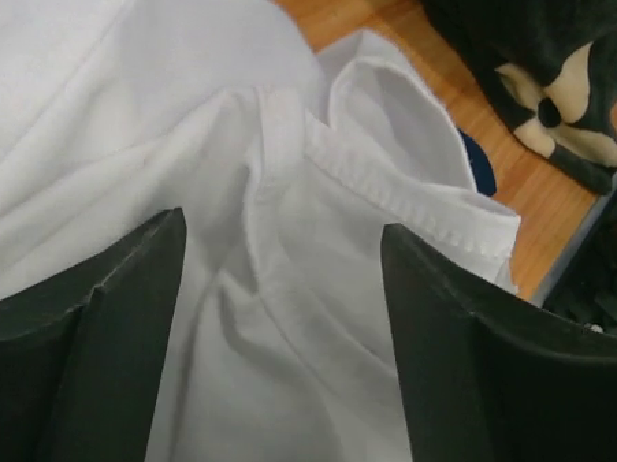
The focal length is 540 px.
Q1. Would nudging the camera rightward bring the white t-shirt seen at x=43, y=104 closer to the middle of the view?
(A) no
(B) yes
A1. (A)

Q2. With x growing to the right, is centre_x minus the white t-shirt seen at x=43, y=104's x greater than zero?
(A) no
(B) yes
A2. (B)

